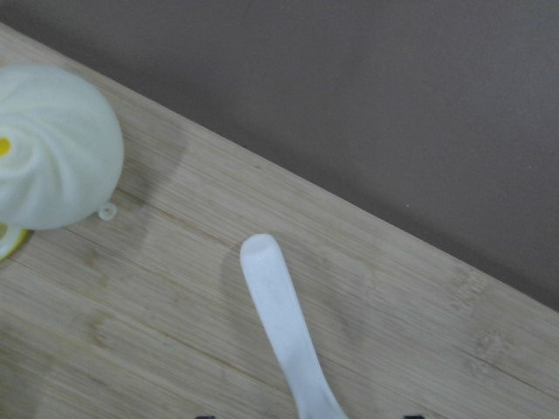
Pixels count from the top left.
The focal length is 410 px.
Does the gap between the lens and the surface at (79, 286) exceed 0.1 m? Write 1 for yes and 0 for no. 1
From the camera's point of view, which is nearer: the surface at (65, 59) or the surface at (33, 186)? The closer one is the surface at (33, 186).
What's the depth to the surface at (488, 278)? It's 0.175 m away.
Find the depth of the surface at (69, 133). Somewhere near 0.133 m.
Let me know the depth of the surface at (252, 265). The camera is 0.166 m from the surface at (252, 265).
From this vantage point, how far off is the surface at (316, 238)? Estimated at 0.172 m.
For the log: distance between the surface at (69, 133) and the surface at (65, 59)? The distance is about 0.049 m.
